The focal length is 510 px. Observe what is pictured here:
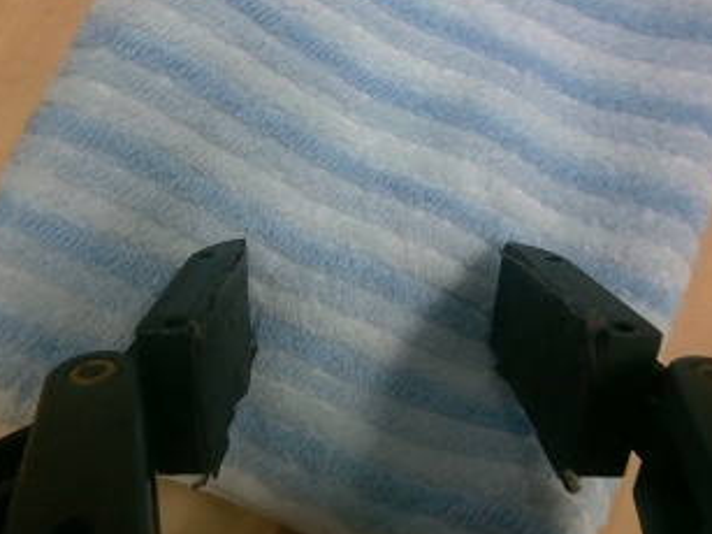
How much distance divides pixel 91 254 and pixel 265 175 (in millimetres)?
37

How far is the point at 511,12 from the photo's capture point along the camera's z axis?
4.82 inches

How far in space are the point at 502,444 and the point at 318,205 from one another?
0.058 meters

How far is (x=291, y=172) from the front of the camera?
104mm

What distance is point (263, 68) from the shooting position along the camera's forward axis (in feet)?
0.347

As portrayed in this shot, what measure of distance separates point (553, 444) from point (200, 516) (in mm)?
64

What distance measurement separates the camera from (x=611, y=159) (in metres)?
0.116

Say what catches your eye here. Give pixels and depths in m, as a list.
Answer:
- cloth [393,135]: 0.111 m

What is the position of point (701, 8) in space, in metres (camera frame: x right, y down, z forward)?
(0.092, -0.069, 0.138)

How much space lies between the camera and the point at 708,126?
134 mm

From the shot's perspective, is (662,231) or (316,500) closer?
(316,500)

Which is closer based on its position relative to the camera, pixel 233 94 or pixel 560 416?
pixel 560 416

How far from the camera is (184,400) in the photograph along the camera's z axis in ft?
0.230

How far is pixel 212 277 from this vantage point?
0.083 metres

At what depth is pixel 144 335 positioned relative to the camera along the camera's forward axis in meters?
0.068

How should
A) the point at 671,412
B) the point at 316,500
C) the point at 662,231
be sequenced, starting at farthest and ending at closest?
the point at 662,231 > the point at 316,500 > the point at 671,412

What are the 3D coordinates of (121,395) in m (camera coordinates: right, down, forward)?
(-0.030, 0.016, 0.062)

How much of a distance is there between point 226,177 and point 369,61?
4.2cm
